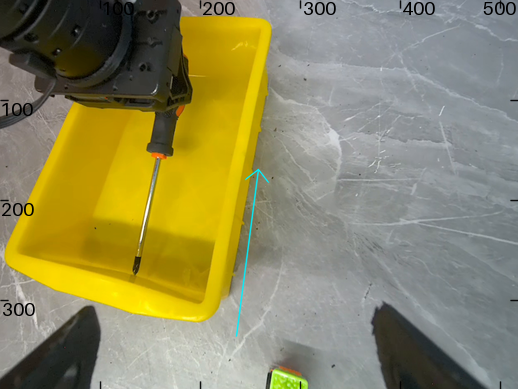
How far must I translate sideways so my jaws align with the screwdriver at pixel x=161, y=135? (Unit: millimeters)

Left by 68 mm.

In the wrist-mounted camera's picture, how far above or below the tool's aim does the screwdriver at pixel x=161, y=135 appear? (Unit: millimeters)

Up by 5 mm.

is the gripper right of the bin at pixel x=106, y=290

Yes.

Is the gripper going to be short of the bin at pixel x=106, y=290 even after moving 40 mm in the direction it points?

Yes.

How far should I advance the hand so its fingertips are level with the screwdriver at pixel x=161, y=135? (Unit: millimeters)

Approx. 156 mm.

